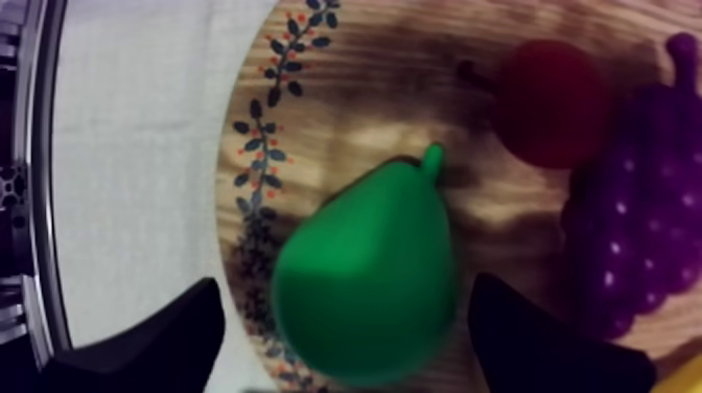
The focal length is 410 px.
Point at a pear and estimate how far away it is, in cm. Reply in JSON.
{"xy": [366, 277], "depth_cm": 11.8}
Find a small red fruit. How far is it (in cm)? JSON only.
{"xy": [552, 103], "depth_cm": 12.0}
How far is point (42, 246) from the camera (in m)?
0.214
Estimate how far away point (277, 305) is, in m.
0.132
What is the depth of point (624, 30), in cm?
14.4
